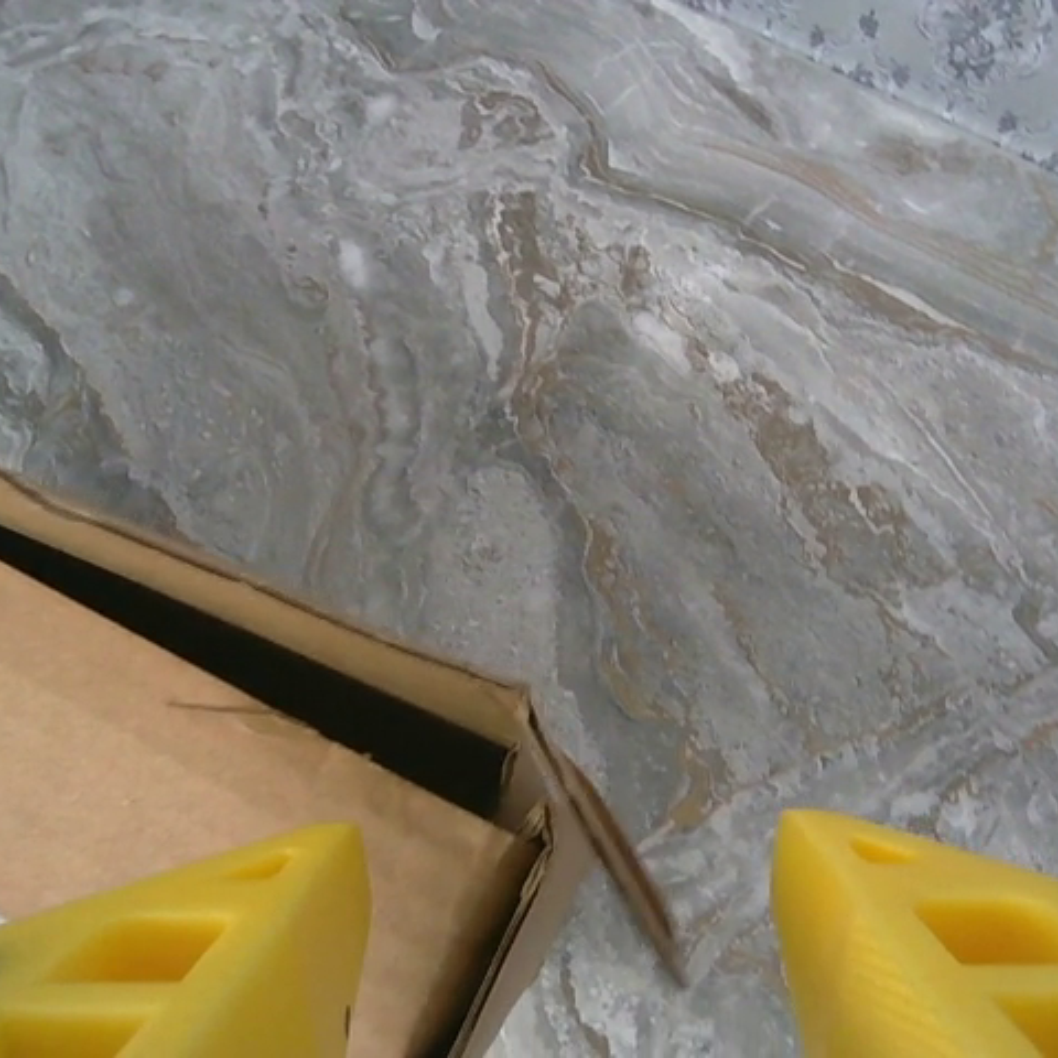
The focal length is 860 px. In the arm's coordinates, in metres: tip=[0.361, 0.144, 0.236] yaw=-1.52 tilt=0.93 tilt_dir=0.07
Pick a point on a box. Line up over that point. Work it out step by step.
Box: at (95, 710)
Spot straight below the gripper: (589, 941)
Gap right in the picture ≈ -0.082 m
Gap up in the picture ≈ 0.030 m
Picture right, in the arm's axes = (cos(yaw), sin(yaw)) = (cos(-1.52), sin(-1.52)) = (0.051, -0.999)
Picture up, in the arm's axes = (-sin(yaw), cos(yaw)) = (0.999, 0.051)
Move = gap right * picture right + gap up * picture up = -0.082 * (0.051, -0.999) + 0.030 * (0.999, 0.051) = (0.026, 0.083) m
Goal = tip + move = (0.361, 0.144) + (0.026, 0.083) = (0.387, 0.227) m
Length of the move = sqrt(0.026^2 + 0.083^2) = 0.087 m
Lined up already (within 0.02 m)? 0.087 >= 0.02, so no
